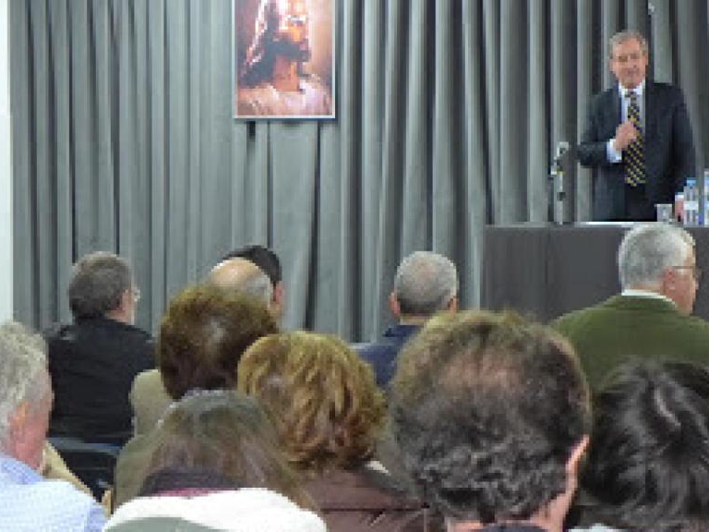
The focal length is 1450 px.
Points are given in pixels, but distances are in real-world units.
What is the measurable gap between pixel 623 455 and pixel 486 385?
1.15ft

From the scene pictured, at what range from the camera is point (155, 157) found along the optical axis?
911 cm

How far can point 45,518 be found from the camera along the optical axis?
2292 mm

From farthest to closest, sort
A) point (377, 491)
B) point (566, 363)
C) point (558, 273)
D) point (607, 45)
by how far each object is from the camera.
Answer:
point (607, 45) > point (558, 273) > point (377, 491) > point (566, 363)

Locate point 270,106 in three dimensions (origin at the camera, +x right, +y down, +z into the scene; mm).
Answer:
(-516, -974, 8862)

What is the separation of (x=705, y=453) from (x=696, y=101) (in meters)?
6.29

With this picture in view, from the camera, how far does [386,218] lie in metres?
8.55

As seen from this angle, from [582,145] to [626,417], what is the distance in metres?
4.73

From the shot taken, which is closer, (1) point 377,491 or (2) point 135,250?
(1) point 377,491

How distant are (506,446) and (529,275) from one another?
444cm

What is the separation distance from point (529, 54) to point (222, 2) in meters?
1.99

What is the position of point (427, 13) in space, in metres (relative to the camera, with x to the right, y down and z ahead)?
(0.43, -1.47, 8.45)

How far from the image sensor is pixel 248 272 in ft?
14.1

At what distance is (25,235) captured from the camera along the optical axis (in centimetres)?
935

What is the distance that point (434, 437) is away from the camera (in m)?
1.62

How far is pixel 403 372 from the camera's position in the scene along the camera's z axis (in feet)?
5.60

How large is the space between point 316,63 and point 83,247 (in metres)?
1.99

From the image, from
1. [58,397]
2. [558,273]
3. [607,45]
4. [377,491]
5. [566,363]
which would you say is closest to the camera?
[566,363]

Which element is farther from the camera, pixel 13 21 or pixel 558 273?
pixel 13 21

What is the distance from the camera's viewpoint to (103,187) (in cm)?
926

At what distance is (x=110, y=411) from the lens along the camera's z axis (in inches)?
160

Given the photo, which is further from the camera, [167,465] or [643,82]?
[643,82]

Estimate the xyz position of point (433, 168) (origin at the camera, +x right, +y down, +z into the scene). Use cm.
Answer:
(46, -57, 849)
